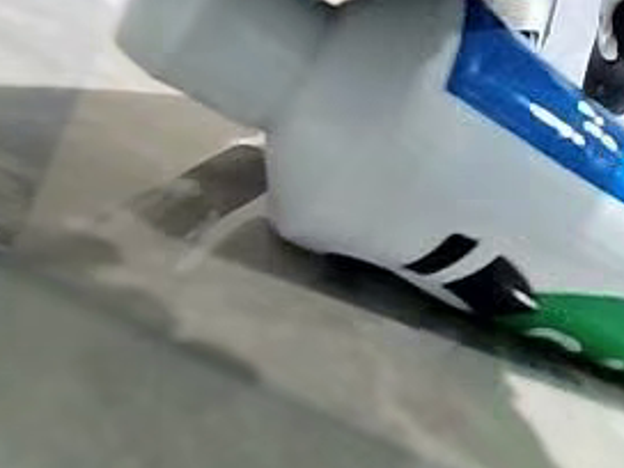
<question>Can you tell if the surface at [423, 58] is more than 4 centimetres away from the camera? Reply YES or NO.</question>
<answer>YES</answer>
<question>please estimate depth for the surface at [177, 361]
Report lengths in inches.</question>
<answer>4.2 inches</answer>
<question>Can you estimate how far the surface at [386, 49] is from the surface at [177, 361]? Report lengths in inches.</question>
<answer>2.0 inches</answer>
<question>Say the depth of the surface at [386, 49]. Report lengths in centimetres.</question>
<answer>9.6 centimetres</answer>
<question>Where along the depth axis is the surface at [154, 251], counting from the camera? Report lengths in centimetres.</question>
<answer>13.8 centimetres</answer>
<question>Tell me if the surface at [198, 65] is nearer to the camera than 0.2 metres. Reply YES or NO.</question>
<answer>YES</answer>
